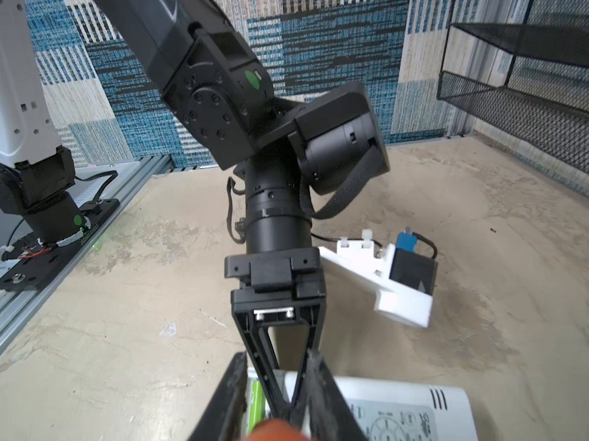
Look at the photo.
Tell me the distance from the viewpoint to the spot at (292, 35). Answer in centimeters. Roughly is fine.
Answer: 50 centimeters
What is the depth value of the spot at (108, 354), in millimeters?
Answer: 225 millimeters
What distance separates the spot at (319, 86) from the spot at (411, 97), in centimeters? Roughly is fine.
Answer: 21 centimeters
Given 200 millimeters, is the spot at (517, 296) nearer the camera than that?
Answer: No
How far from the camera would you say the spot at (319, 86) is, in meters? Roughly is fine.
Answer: 0.56 meters
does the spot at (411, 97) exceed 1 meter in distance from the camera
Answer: No
